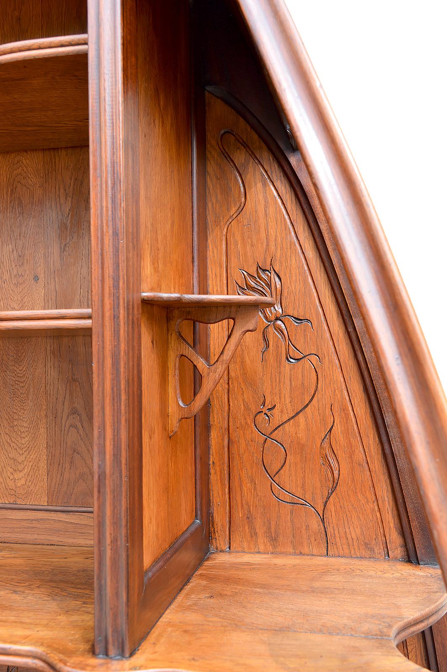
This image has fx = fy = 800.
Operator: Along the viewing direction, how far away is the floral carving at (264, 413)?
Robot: 110.8cm
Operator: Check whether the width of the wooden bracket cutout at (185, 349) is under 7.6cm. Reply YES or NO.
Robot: NO
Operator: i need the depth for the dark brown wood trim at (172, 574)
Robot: 94.5cm
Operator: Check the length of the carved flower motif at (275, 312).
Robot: 14.4cm
